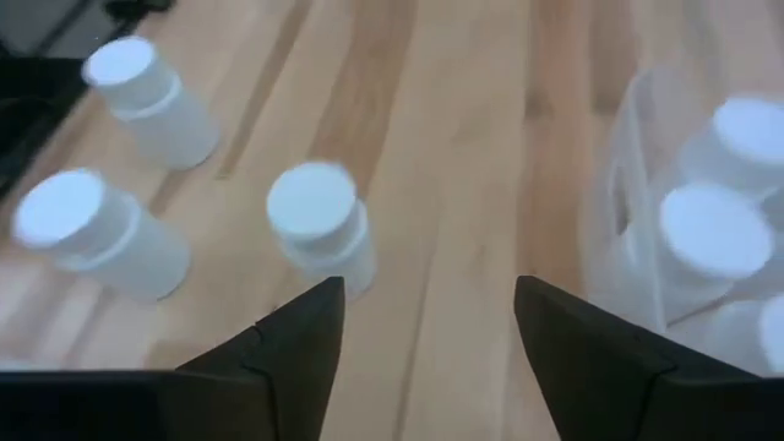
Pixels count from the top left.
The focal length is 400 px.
Question: If I want a cropped picture showing the bottle near column 316, row 212 without the cap near column 131, row 77, should I cut from the right or left side?
Answer: Left.

Question: In image coordinates where x increases rightward, what sign, negative or positive, does the horizontal displacement from the cap near column 131, row 77 to the bottle near column 316, row 212 have?
Answer: Positive.

